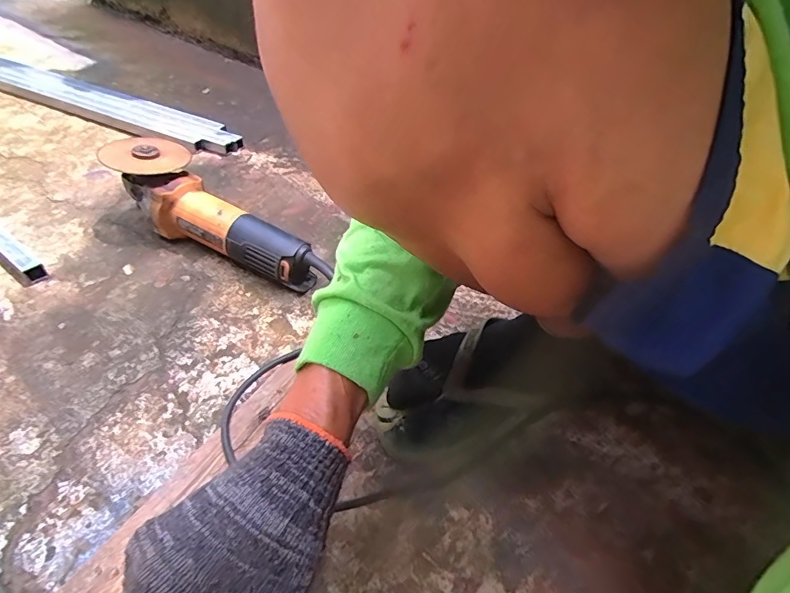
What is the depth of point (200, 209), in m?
0.503
